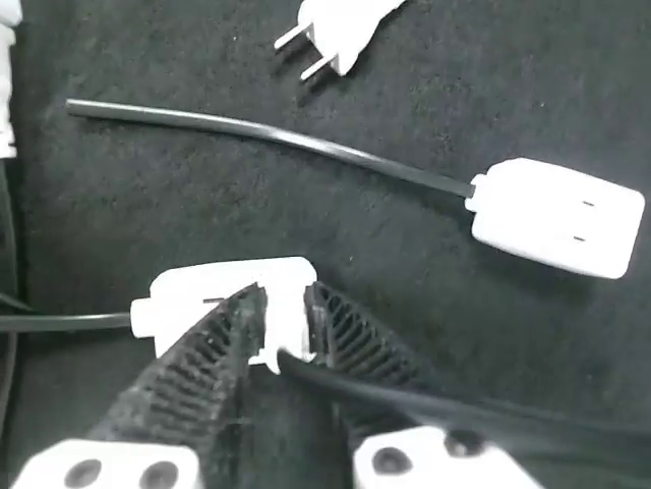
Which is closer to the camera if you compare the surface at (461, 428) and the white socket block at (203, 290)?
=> The surface at (461, 428).
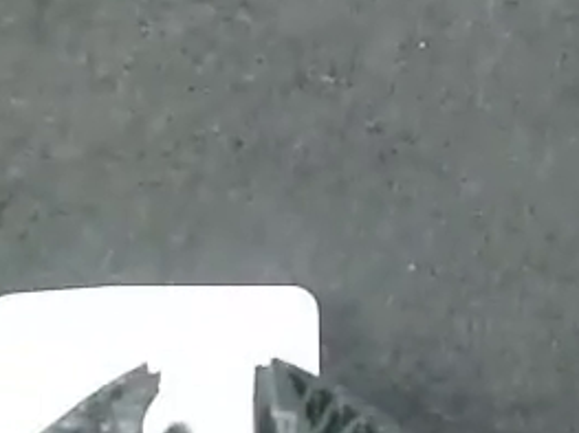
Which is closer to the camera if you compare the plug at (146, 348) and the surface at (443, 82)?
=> The plug at (146, 348).
